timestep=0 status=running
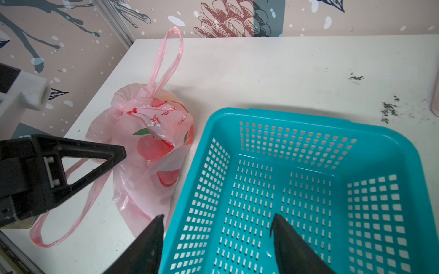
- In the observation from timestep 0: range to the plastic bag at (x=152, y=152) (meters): 0.246
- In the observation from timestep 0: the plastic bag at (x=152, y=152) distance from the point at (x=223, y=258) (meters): 0.203
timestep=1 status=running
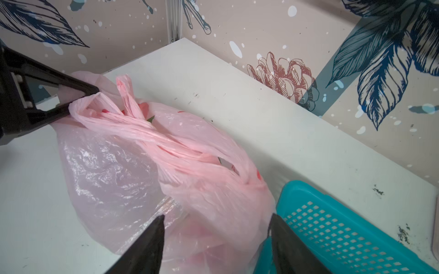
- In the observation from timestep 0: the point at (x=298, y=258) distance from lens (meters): 0.064
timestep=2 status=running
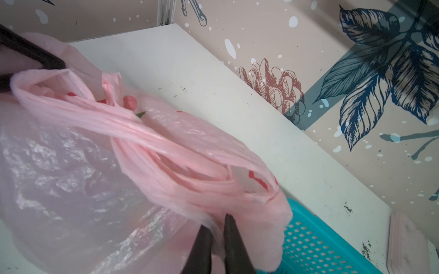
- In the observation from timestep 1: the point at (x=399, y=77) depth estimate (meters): 0.374
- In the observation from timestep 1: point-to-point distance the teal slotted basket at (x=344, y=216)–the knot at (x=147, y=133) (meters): 0.295
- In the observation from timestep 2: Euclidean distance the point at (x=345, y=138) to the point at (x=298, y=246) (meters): 0.388
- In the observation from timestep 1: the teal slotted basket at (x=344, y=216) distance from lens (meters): 0.232
